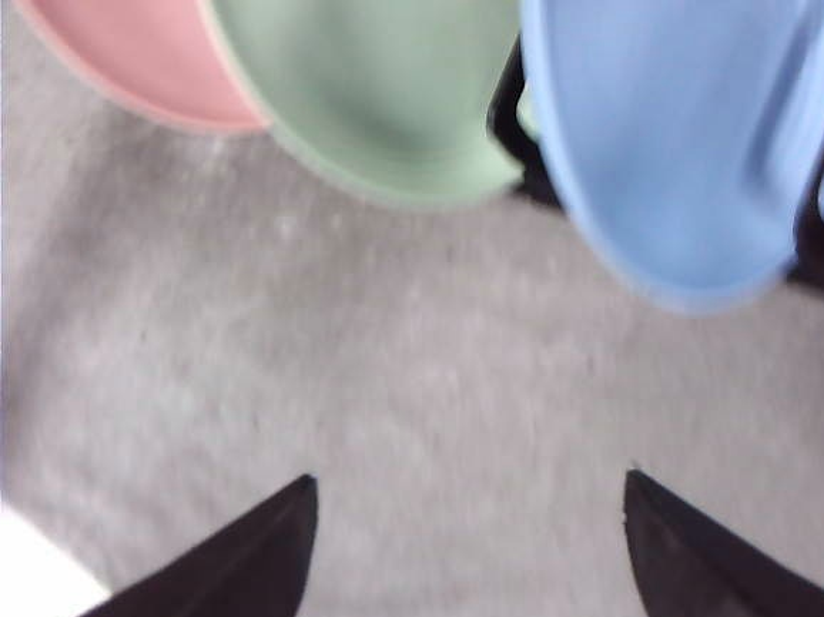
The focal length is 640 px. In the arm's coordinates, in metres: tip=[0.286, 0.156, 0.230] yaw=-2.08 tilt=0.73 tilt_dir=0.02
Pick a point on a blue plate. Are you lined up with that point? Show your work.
Blue plate: at (677, 143)
Where the gripper would land if lowered vertically: (643, 498)
Error right in the picture ≈ 0.033 m
Error up in the picture ≈ 0.134 m
Picture right, in the arm's axes = (cos(yaw), sin(yaw)) = (cos(-2.08), sin(-2.08)) = (-0.487, -0.873)
Picture up, in the arm's axes = (-sin(yaw), cos(yaw)) = (0.873, -0.487)
Move = error right × picture right + error up × picture up = 0.033 × (-0.487, -0.873) + 0.134 × (0.873, -0.487) = (0.101, -0.094) m
New position = tip + move = (0.286, 0.156) + (0.101, -0.094) = (0.387, 0.062) m
Distance to move = √(0.101² + (-0.094)²) = 0.138 m
Lined up (within 0.02 m)? 0.138 ≥ 0.02, so no
